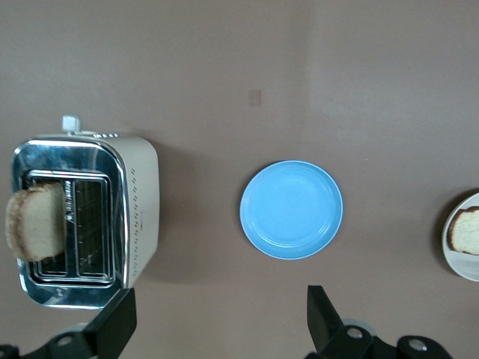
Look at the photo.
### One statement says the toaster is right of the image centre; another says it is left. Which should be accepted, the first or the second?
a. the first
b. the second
b. the second

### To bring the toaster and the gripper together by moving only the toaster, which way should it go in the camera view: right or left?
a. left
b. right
b. right

